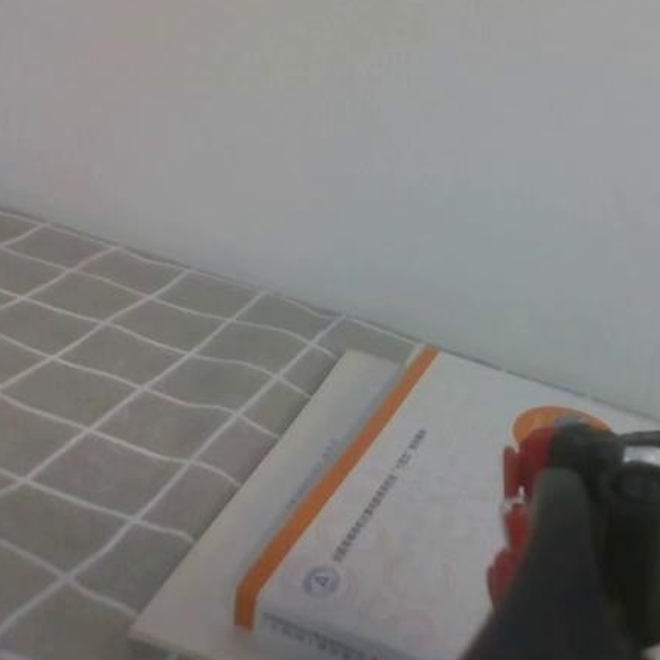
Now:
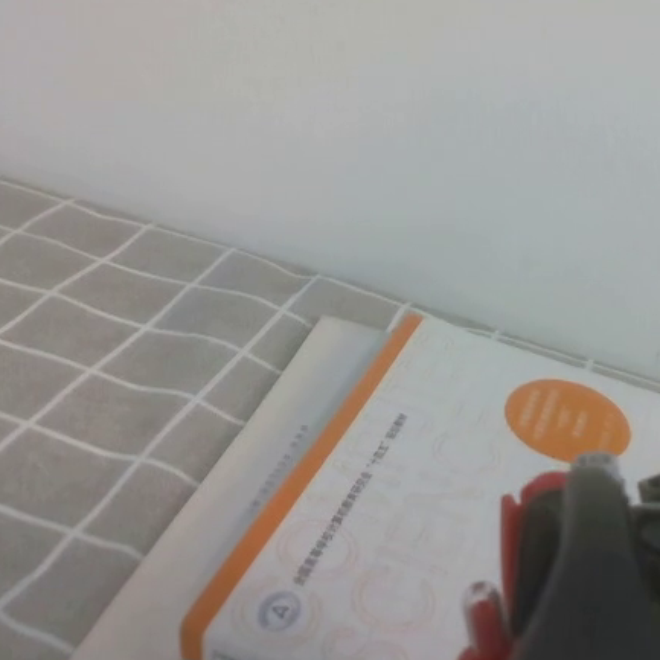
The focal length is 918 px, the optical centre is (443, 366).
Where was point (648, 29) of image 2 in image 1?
[642, 104]
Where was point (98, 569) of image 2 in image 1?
[156, 549]
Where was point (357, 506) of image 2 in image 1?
[385, 502]
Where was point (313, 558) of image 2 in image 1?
[348, 541]
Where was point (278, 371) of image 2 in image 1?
[308, 395]
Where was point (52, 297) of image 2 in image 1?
[106, 326]
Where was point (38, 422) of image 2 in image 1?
[98, 429]
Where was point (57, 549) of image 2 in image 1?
[119, 532]
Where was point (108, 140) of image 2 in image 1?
[157, 193]
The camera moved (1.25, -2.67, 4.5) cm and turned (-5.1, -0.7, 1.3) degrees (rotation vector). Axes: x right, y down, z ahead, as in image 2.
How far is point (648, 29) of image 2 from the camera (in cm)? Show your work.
Match in image 1: (642, 104)
Lens distortion: small
Without the rotation = (642, 104) rotated by (5.1, 0.7, -1.3) degrees = (653, 7)
Parallax in y = 7 − 29 = -22 px
Pixels from centre = 7 − 366 = -359 px
Depth = (focal length × move down − pixels from centre × move ahead) ÷ parallax = (918 × (-2.67) − (-359) × 4.5) ÷ (-22) = (-2451.06 − (-1615.5)) ÷ (-22) = -835.56 ÷ (-22) = 38.0 cm
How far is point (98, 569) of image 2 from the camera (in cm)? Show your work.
Match in image 1: (156, 549)
Lens distortion: small
Without the rotation = (156, 549) rotated by (5.1, 0.7, -1.3) degrees = (175, 471)
Parallax in y = 471 − 569 = -98 px
Pixels from centre = 471 − 366 = 105 px
Depth = (focal length × move down − pixels from centre × move ahead) ÷ parallax = (918 × (-2.67) − 105 × 4.5) ÷ (-98) = (-2451.06 − 472.5) ÷ (-98) = -2923.56 ÷ (-98) = 29.8 cm
